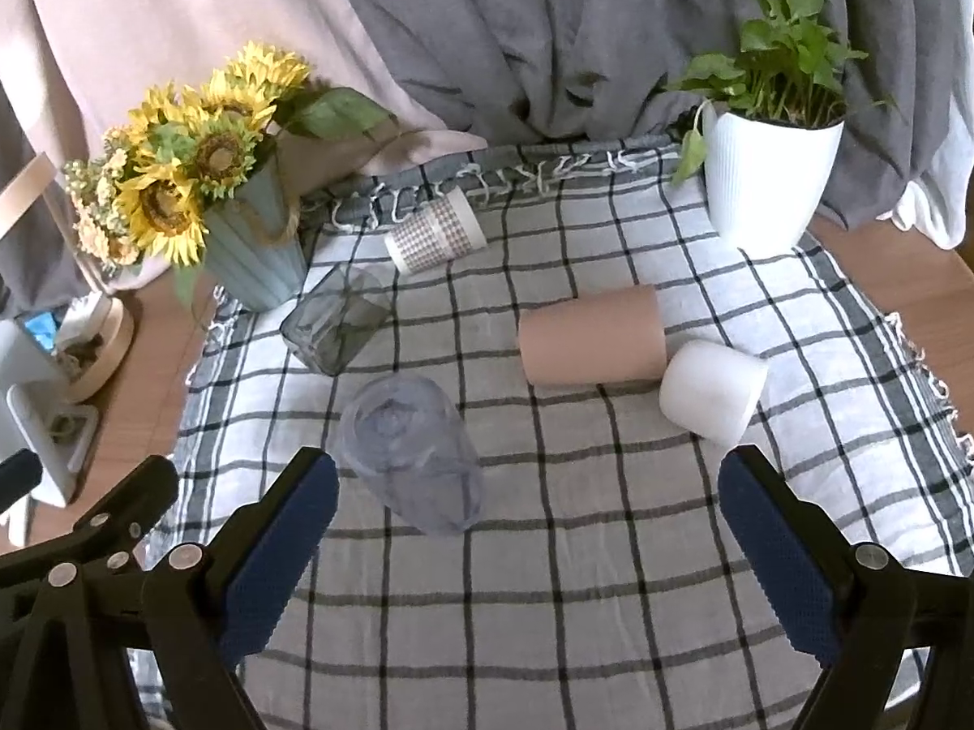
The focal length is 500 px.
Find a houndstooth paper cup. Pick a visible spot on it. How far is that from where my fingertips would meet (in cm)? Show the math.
Where the fingertips would meet: at (531, 449), depth ~ 12.9 cm
Houndstooth paper cup: at (445, 232), depth ~ 49.4 cm
Ahead = object depth - fingertip depth = 49.4 - 12.9 = 36.5 cm
Right of the fingertips ~ -8.3 cm
Down from the fingertips ~ -11.6 cm
Distance = sqrt(ahead**2 + right**2 + down**2) = sqrt(36.5**2 + (-8.3)**2 + (-11.6)**2) = 39.2 cm
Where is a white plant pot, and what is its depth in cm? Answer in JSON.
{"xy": [765, 173], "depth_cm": 40.1}
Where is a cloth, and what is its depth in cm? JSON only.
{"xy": [598, 634], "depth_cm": 26.9}
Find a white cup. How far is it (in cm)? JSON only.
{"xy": [711, 385], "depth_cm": 32.1}
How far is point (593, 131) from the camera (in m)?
0.582
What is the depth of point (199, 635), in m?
0.050
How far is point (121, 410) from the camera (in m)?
0.458
